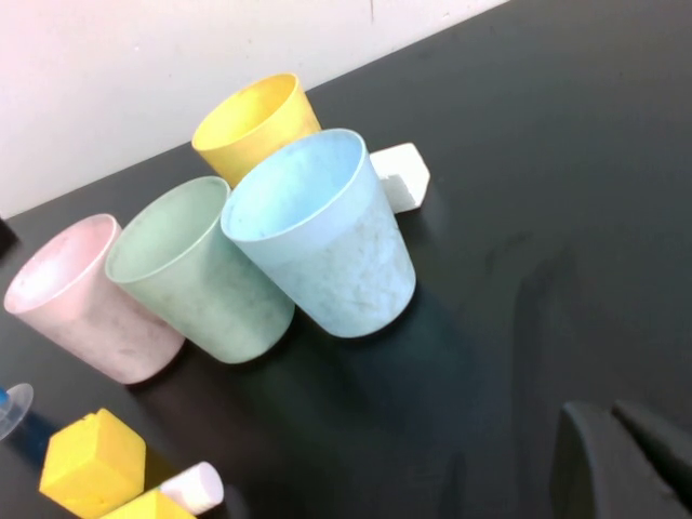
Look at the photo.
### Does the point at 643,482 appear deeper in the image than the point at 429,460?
No

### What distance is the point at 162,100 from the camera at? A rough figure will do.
About 652 millimetres from the camera.

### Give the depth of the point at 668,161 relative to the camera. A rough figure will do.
298 millimetres from the camera.

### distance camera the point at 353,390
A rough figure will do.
That's 293 millimetres.

